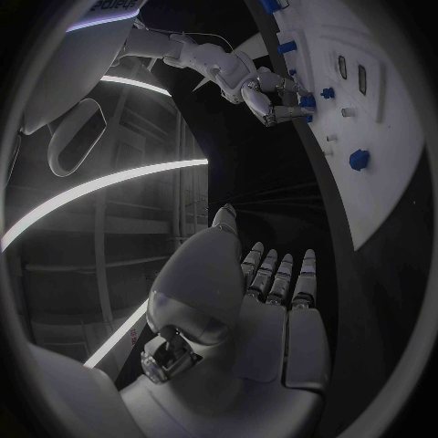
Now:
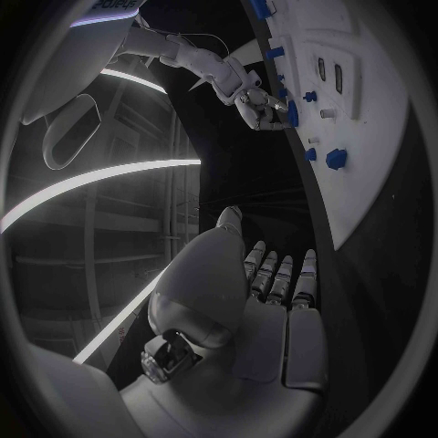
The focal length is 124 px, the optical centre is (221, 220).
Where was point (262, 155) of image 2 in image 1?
[270, 152]
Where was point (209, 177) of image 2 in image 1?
[217, 176]
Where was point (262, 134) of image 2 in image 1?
[271, 130]
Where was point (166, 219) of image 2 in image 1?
[175, 220]
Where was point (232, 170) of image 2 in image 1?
[240, 168]
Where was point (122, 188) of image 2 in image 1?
[131, 192]
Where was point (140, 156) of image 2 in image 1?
[147, 159]
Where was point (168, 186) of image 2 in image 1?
[176, 188]
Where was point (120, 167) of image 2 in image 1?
[128, 172]
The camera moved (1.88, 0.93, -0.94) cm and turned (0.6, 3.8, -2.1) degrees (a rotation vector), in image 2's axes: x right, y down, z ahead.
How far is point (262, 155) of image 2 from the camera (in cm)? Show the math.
Same point in image 1: (270, 152)
Lens distortion: too large to triangulate
Depth by eye ≈ 122.2 cm
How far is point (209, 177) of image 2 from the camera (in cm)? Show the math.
Same point in image 1: (217, 176)
Lens distortion: too large to triangulate
Depth by eye ≈ 153.9 cm
